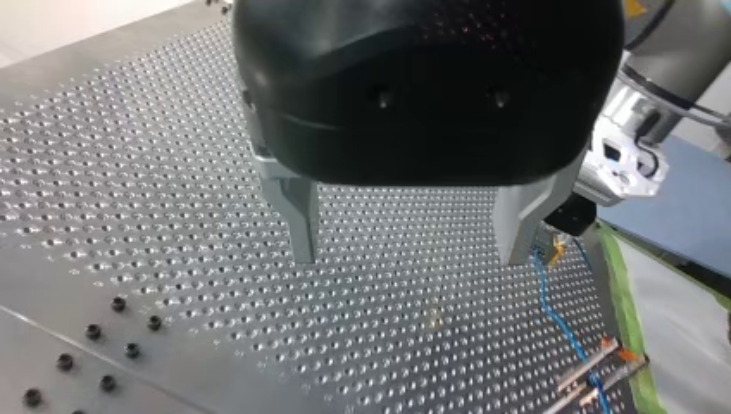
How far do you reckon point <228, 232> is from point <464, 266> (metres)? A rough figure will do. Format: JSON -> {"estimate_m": 0.30}
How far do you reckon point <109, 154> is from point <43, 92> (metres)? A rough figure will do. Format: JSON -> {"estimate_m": 0.10}
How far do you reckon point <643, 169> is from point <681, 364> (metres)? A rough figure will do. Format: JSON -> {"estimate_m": 0.43}
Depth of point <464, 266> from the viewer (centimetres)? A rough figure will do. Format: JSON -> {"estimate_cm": 67}
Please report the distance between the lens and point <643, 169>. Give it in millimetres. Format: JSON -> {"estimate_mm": 465}
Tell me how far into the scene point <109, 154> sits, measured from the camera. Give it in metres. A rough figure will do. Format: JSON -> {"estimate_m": 0.51}
